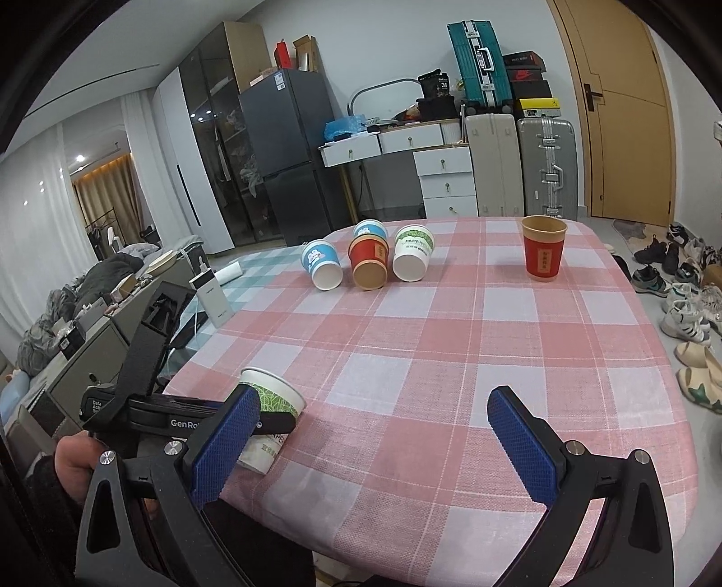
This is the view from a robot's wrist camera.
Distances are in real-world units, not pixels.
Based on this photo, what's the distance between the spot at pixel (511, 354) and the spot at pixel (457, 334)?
~72 millimetres
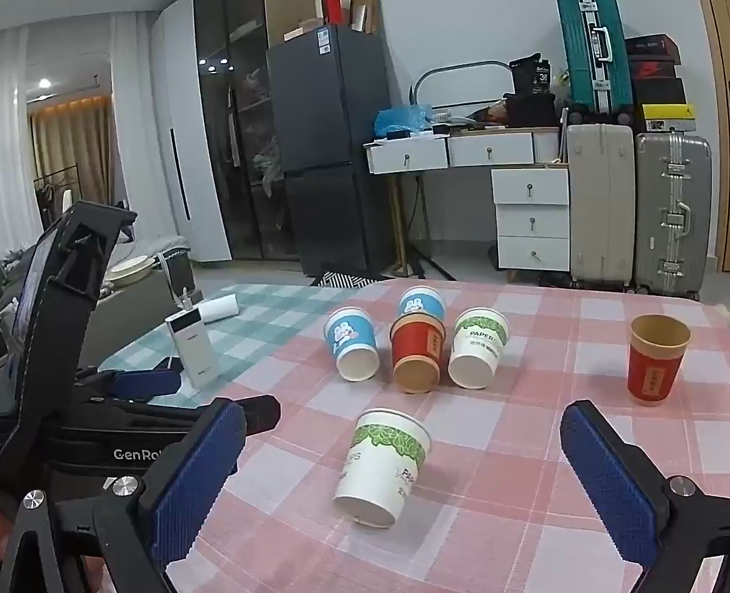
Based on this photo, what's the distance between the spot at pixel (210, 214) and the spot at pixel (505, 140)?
~2194 millimetres
